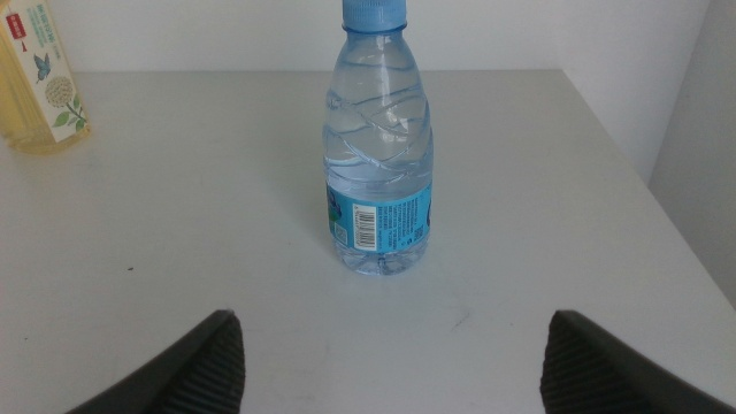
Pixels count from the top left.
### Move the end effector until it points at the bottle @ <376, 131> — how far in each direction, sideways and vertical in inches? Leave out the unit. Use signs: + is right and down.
[-0.1, -0.7]

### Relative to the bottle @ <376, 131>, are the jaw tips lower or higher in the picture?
lower

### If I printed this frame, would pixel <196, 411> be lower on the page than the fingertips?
yes

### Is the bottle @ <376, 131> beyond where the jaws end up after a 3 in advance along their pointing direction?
yes

